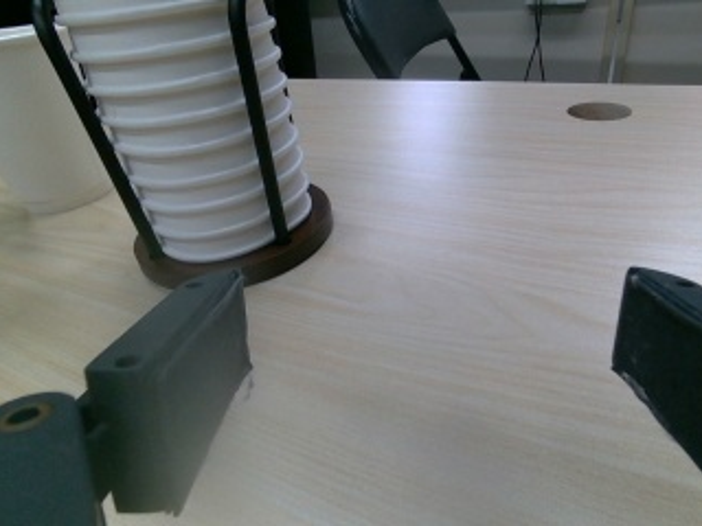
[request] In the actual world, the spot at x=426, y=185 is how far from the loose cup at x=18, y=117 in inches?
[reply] approx. 9.9 in
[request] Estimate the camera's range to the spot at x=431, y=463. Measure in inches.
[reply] approx. 5.6 in
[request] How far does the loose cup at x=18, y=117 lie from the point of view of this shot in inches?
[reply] approx. 11.9 in
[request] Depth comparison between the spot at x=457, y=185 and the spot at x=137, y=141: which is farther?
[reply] the spot at x=457, y=185
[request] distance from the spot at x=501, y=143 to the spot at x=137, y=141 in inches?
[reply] approx. 9.6 in
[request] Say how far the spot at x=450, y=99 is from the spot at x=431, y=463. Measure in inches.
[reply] approx. 14.9 in
